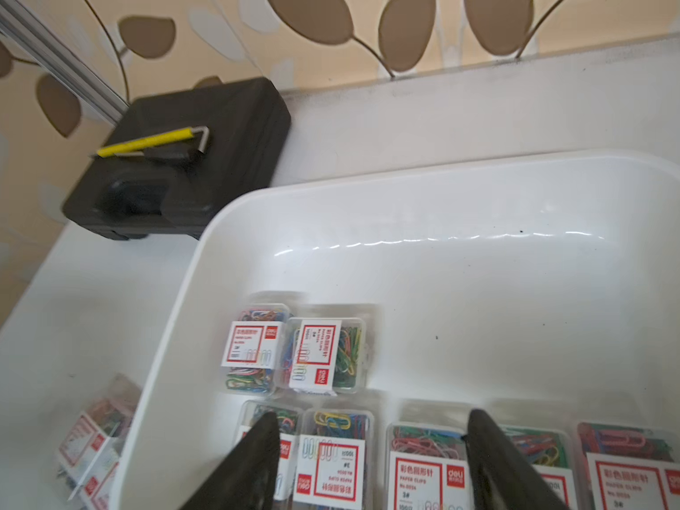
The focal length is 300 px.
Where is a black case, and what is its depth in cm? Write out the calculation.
Location: (134, 196)
Opposite edges: (77, 183), (281, 148)
Apparent size = sqrt((281 - 77)^2 + (183 - 148)^2) = 207 px
Actual size: about 25.4 cm
Depth = focal length * actual size / apparent size = 300 * 25.4 / 207 = 36.8 cm
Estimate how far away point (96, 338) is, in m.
0.339
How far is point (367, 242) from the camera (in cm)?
28.4
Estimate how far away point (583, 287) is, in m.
0.227
